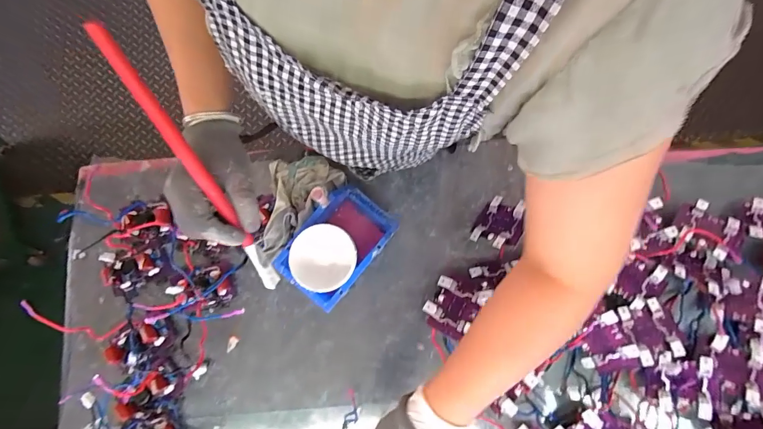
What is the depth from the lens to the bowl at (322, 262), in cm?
54.2
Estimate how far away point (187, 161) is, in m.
0.34
